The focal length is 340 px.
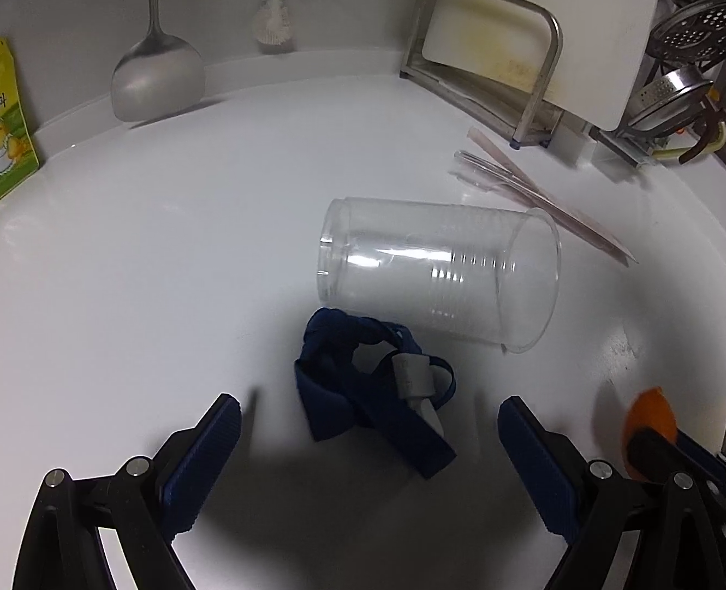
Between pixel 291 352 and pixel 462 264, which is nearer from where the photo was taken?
pixel 462 264

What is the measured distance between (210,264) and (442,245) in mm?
121

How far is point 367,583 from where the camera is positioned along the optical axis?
90mm

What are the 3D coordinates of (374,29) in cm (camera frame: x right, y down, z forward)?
(1.2, -35.4, 34.3)

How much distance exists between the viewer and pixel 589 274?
21.2 cm

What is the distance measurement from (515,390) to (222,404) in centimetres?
13.1

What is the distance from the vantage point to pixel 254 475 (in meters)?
0.110

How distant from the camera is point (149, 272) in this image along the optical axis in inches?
6.21

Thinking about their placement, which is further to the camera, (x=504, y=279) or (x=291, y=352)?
(x=291, y=352)

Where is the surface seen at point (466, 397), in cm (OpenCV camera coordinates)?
(4.8, 4.7, 14.3)

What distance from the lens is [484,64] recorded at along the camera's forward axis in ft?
0.988

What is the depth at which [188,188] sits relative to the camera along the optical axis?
20.3 cm

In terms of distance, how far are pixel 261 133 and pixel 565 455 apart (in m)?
0.298

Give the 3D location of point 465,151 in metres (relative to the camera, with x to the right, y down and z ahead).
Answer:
(0.095, -0.136, 0.284)

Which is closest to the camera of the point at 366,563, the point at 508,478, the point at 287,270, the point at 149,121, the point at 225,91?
the point at 366,563

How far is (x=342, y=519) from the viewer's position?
0.344 ft

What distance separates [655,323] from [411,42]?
442 millimetres

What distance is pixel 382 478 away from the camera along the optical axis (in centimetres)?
11.7

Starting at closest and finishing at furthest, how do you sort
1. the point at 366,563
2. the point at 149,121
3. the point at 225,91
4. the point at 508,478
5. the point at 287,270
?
1. the point at 366,563
2. the point at 508,478
3. the point at 287,270
4. the point at 149,121
5. the point at 225,91

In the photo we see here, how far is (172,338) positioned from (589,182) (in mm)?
430

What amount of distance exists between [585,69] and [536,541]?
37.2 centimetres

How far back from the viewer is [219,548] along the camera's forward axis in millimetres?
89
